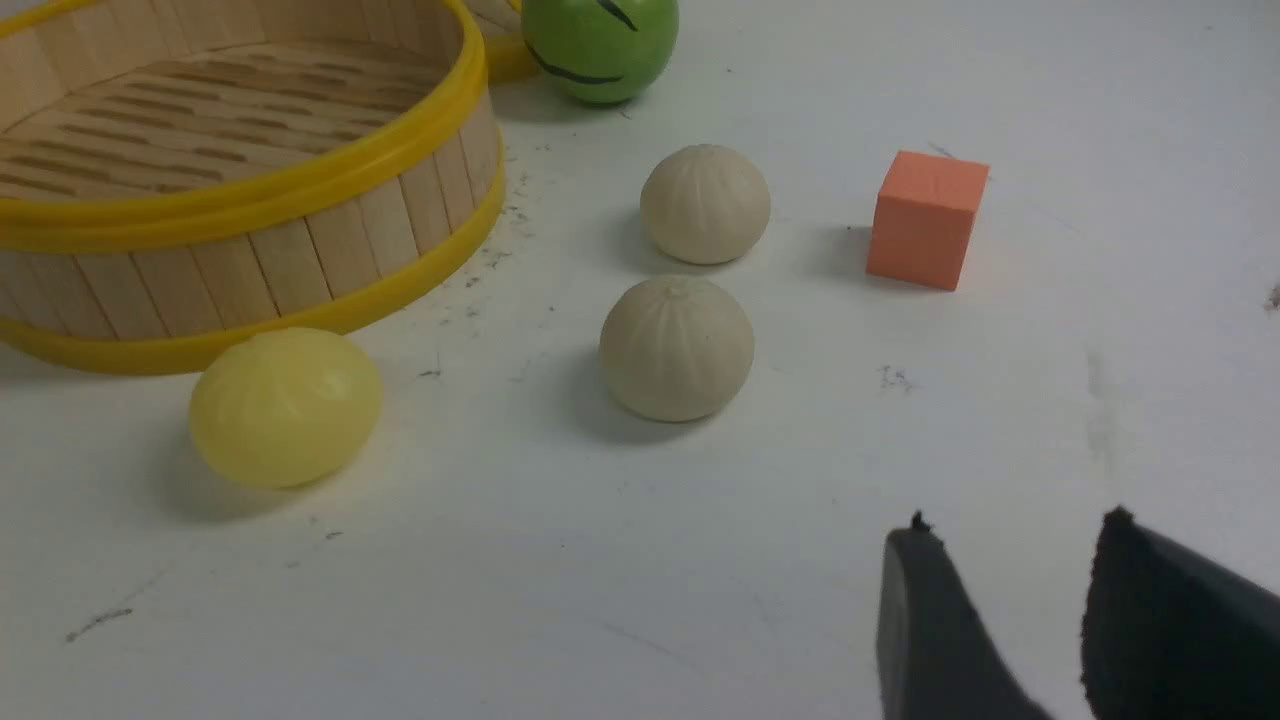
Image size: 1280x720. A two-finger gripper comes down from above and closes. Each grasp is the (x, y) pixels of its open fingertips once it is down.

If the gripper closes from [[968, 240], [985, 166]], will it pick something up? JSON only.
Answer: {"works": false, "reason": "finger_hits_object"}

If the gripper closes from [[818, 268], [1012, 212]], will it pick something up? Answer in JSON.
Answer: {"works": true}

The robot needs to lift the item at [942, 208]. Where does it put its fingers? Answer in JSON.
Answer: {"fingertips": [[851, 228], [1001, 258]]}

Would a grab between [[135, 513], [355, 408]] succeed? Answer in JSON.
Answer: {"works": false, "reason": "finger_hits_object"}

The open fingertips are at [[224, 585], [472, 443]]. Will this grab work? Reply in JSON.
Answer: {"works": false, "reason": "misses"}

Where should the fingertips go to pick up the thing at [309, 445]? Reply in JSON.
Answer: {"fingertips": [[175, 493], [412, 376]]}

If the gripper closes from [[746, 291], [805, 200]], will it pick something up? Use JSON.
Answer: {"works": false, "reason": "slips"}

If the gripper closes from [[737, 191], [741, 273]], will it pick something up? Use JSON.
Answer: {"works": true}

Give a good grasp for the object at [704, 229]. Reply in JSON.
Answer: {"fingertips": [[609, 225], [802, 239]]}

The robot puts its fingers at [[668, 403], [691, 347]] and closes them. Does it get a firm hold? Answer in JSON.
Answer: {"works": false, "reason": "too_narrow"}

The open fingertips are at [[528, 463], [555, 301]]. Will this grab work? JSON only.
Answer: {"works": false, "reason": "misses"}

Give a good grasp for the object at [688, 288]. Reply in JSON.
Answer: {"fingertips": [[543, 363], [814, 382]]}

